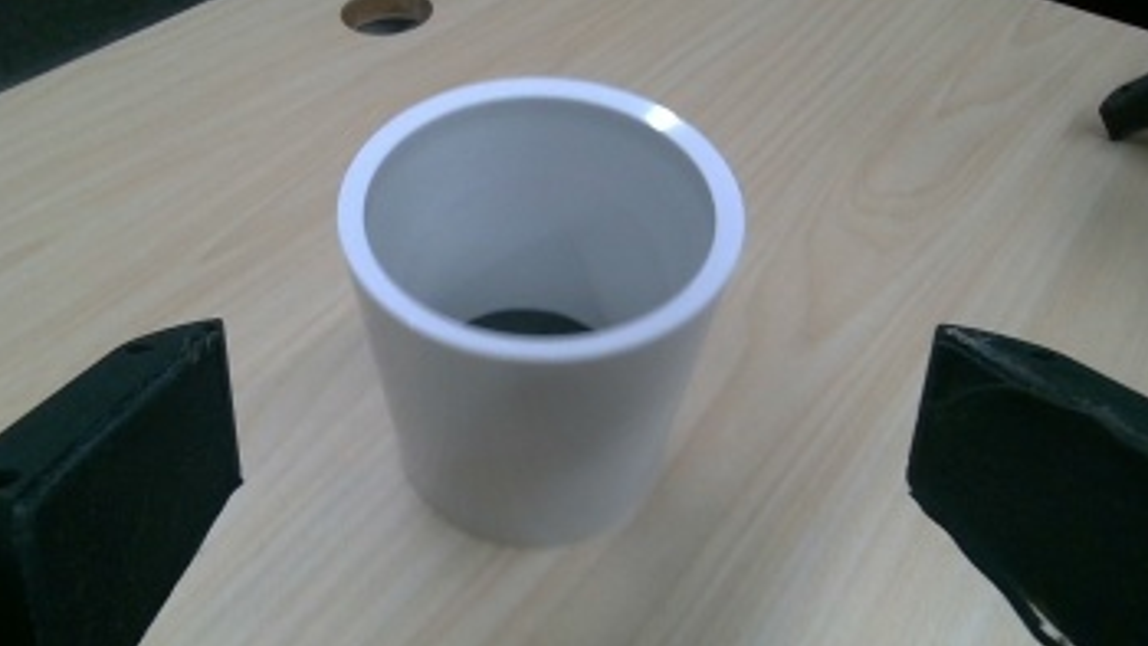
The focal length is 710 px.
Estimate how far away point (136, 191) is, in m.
0.294
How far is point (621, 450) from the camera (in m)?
0.163
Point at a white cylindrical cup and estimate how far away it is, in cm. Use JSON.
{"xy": [539, 198], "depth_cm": 19.8}
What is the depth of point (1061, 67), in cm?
34.8
